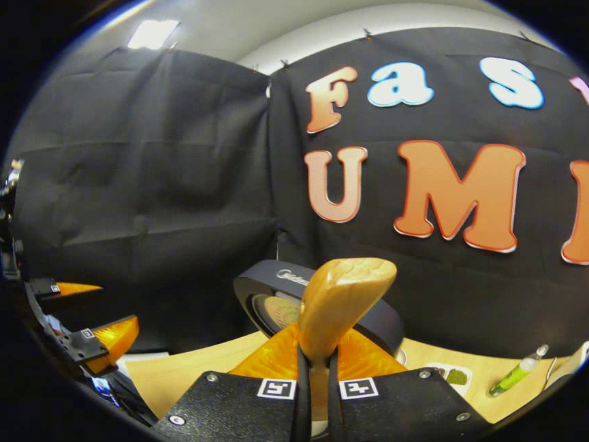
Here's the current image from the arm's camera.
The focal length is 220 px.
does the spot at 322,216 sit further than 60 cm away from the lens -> yes
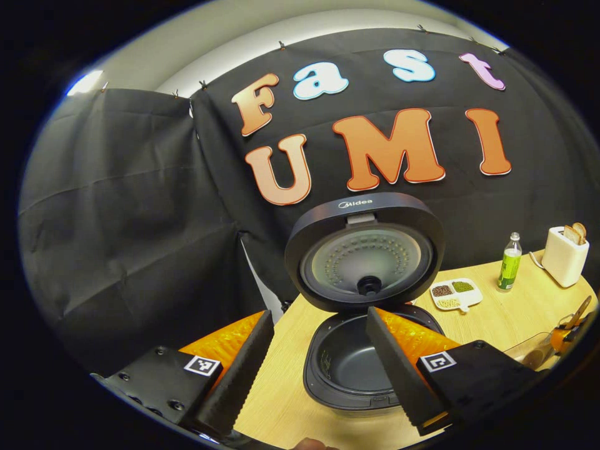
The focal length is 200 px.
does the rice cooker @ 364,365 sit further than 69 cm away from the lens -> no
